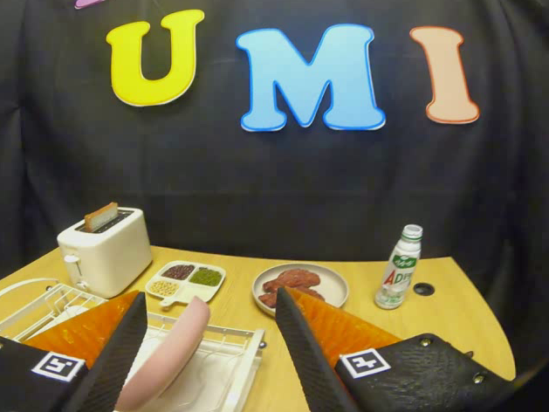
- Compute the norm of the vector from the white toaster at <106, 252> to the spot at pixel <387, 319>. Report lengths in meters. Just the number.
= 0.583
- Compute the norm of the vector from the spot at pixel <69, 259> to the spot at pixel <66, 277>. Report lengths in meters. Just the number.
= 0.173
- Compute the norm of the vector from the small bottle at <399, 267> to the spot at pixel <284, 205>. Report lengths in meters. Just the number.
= 0.369
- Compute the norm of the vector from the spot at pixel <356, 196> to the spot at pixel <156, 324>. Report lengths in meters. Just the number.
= 0.581
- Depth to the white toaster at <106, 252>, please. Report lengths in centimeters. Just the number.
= 49.9
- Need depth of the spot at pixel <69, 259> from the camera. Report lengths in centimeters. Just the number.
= 44.8
